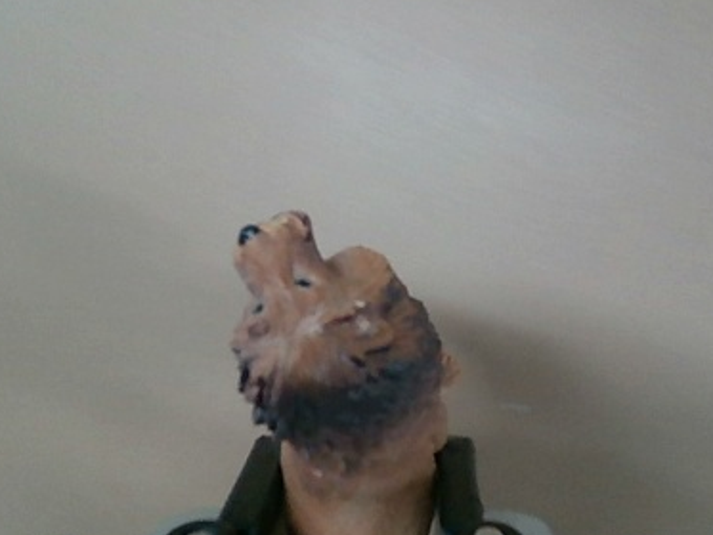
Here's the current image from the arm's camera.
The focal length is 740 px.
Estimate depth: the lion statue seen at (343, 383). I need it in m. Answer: 0.113 m.
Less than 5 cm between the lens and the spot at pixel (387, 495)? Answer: No.
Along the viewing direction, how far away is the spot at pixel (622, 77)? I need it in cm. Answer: 25.7 cm.
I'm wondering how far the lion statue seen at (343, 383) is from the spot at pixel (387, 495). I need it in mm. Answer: 31 mm.
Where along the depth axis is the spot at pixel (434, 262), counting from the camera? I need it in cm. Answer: 27.6 cm.
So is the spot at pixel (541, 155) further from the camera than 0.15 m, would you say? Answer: Yes.
